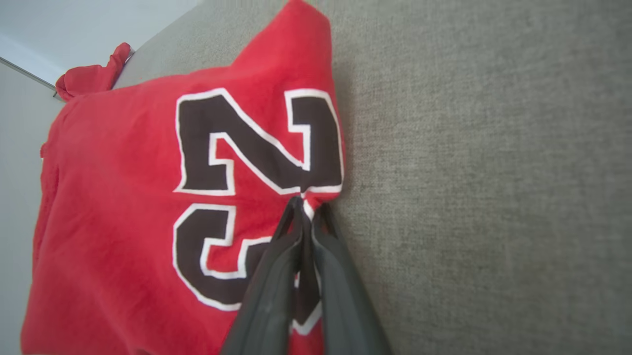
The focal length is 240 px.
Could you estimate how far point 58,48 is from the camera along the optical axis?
68.2 centimetres

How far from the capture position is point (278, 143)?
0.096 meters

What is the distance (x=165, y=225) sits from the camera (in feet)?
0.388

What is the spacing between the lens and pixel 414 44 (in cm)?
10.3

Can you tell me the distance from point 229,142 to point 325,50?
0.180ft

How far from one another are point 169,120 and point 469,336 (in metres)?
0.152

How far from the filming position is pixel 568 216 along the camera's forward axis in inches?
2.44

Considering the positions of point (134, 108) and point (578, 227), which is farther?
point (134, 108)

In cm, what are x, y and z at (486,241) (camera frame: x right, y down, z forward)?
(5.0, 1.4, 7.0)

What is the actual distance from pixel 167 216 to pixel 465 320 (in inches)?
5.10

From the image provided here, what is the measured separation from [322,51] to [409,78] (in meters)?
0.037

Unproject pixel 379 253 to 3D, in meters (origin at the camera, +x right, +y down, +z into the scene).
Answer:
(0.022, 0.020, 0.083)

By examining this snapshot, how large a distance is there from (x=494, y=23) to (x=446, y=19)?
19 mm

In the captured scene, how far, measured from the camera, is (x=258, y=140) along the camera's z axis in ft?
0.318

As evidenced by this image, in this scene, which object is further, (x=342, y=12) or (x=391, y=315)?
(x=342, y=12)

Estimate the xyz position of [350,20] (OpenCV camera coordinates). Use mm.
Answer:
(18, -94, 127)

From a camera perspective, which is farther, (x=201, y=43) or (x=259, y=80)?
(x=201, y=43)

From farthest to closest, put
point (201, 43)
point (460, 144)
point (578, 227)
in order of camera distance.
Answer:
point (201, 43)
point (460, 144)
point (578, 227)

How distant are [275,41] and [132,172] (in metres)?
0.103

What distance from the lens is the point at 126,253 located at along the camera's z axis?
12.6 cm

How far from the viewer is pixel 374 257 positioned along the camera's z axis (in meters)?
0.084

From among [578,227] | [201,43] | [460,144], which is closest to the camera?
[578,227]

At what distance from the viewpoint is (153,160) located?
0.126 meters
